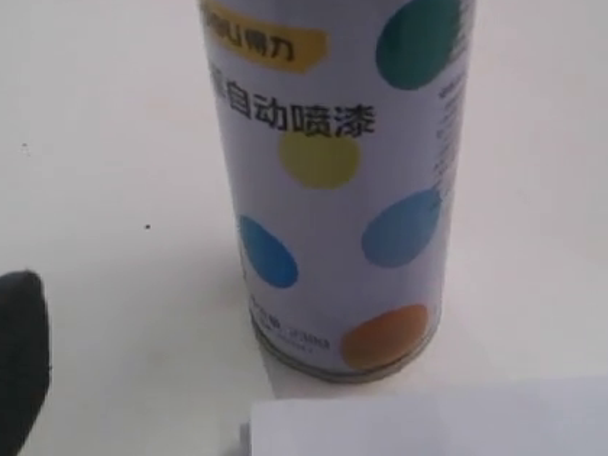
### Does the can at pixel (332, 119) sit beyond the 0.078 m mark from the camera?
yes

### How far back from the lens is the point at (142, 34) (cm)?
34.5 cm

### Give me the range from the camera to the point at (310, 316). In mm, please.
187 mm

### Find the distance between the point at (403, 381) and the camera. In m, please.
0.209 m

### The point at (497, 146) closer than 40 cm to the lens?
yes

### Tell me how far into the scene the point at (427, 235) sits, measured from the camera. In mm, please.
173 mm

